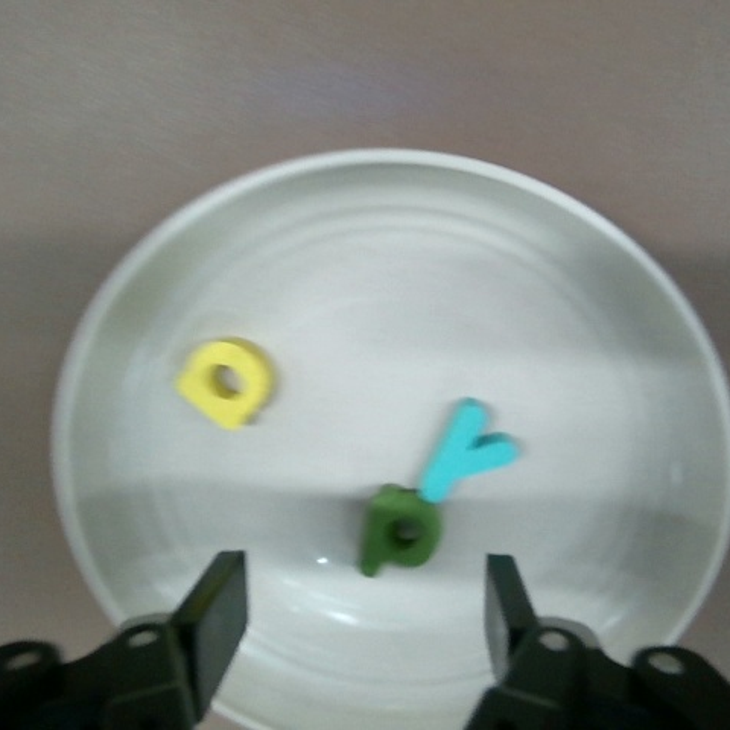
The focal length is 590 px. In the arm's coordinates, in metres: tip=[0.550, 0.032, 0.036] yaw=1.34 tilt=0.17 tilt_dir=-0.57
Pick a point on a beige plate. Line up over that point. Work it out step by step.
Beige plate: pixel (374, 257)
Spot straight below the gripper: (378, 528)
Gap right in the picture ≈ 0.000 m
Gap up in the picture ≈ 0.086 m
Picture right, in the arm's axes = (cos(yaw), sin(yaw)) = (cos(1.34), sin(1.34)) = (0.229, 0.973)
Picture up, in the arm's axes = (-sin(yaw), cos(yaw)) = (-0.973, 0.229)
Move = gap right × picture right + gap up × picture up = 0.000 × (0.229, 0.973) + 0.086 × (-0.973, 0.229) = (-0.084, 0.020) m
Goal = tip + move = (0.550, 0.032) + (-0.084, 0.020) = (0.466, 0.052) m
Length of the move = √((-0.084)² + 0.020²) = 0.086 m
Lined up before the move (within 0.02 m)? 0.086 ≥ 0.02, so no
